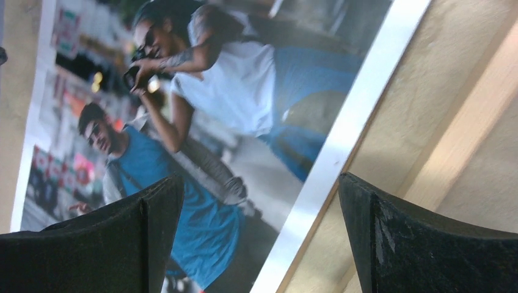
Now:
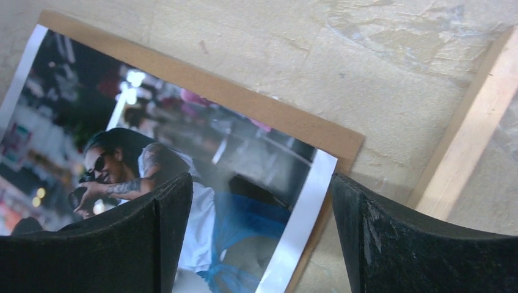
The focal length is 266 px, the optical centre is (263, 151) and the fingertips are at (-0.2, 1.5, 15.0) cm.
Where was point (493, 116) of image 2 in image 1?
out of view
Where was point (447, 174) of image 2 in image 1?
out of view
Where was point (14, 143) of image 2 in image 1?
[65, 30]
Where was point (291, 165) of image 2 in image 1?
[362, 4]
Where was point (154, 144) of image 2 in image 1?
[204, 7]
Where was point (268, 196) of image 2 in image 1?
[335, 45]
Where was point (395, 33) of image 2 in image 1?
out of view
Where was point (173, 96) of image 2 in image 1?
out of view
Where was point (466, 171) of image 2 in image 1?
out of view
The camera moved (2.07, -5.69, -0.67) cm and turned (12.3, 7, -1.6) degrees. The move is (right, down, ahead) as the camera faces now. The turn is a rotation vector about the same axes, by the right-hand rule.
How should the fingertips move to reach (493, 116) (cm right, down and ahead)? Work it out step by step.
Match in image 1: out of view, so can't triangulate
Depth by eye ≈ 13.1 cm
Right of the camera ≈ 11.5 cm
Down from the camera ≈ -1.7 cm
From the fingertips = (right, down, depth) - fingertips = (11.5, -1.7, 13.1) - (-0.2, 1.5, 15.0) = (11.7, -3.2, -1.9) cm
Is that point where the fingertips would close? no
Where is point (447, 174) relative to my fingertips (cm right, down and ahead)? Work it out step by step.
Match in image 1: out of view, so can't triangulate
Depth by eye ≈ 13.4 cm
Right of the camera = (x - centre x) · depth / focal length = (447 - 263) · 13.4 / 266 = 9.3 cm
Down from the camera = (y - centre y) · depth / focal length = (174 - 151) · 13.4 / 266 = 1.2 cm
From the fingertips = (right, down, depth) - fingertips = (9.3, 1.2, 13.4) - (-0.2, 1.5, 15.0) = (9.5, -0.3, -1.6) cm
Is that point where the fingertips would close? no
